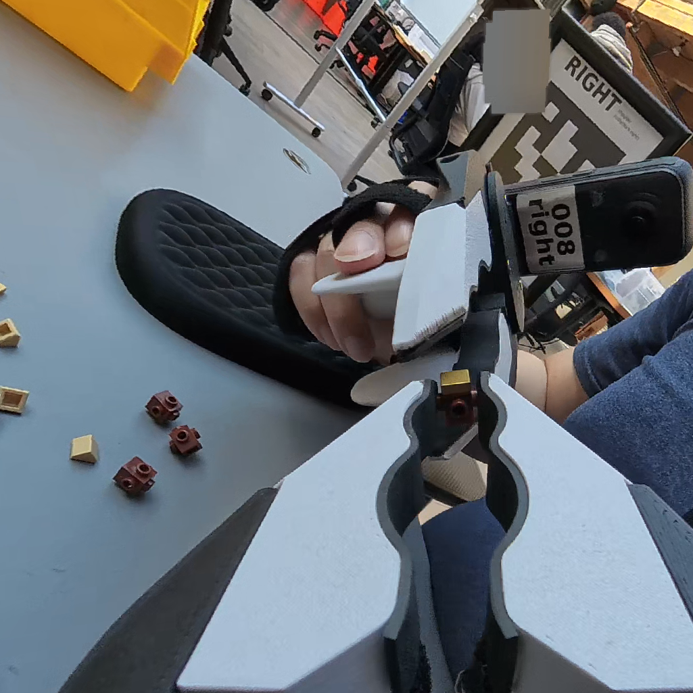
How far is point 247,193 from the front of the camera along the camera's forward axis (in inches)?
19.40

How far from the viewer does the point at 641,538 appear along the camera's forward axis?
73mm

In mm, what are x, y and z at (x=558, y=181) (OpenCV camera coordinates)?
(101, -76, 254)

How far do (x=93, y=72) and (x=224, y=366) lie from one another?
274 mm

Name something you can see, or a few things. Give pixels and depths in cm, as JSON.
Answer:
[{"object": "reddish-brown brick", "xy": [458, 407], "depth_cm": 14.3}, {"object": "table", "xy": [24, 176], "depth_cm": 32.1}]

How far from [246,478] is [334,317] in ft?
0.274

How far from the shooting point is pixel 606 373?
40.3 cm

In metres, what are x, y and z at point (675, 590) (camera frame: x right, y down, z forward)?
(0.045, 0.033, 0.063)

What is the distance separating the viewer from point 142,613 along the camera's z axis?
0.076m

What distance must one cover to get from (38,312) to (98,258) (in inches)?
2.30

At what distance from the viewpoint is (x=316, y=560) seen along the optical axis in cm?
8.0

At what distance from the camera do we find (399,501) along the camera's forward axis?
0.097 m

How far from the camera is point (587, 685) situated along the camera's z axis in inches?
2.14

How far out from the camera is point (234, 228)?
1.266 ft
